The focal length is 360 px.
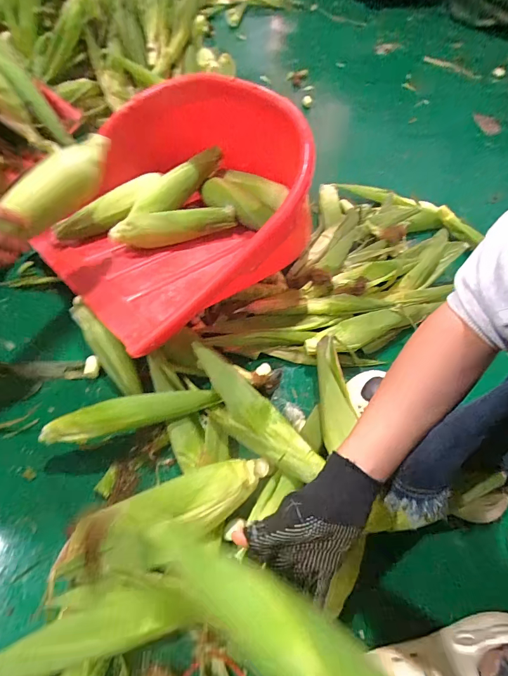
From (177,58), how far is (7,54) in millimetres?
456

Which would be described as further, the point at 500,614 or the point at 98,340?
the point at 98,340

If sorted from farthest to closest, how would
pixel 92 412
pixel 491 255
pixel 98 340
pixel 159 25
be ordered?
pixel 159 25 → pixel 98 340 → pixel 92 412 → pixel 491 255

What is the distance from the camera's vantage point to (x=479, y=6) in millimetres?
1386

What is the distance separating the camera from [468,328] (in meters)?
0.322

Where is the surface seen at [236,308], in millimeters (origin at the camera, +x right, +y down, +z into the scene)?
(-32, -54, 644)

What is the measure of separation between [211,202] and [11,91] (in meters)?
0.429

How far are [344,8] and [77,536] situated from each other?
2003mm

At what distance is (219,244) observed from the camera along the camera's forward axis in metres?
0.704

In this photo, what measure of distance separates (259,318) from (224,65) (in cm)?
104.7

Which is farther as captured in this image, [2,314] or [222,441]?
[2,314]

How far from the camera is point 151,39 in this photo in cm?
99.8

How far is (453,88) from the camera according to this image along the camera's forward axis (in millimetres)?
1181

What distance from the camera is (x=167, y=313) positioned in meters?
0.570

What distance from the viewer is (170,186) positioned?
72.9cm

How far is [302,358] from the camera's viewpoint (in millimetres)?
611

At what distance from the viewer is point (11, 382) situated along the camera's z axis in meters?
0.566

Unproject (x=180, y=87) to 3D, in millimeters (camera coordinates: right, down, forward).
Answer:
(-133, -454, 644)

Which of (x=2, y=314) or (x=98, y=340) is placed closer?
(x=98, y=340)

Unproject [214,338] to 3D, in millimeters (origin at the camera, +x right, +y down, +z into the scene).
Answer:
(-62, 1, 566)

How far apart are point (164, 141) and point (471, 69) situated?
126.8 cm

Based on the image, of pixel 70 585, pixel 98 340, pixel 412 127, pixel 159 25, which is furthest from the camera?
pixel 412 127

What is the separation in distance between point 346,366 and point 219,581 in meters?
0.395
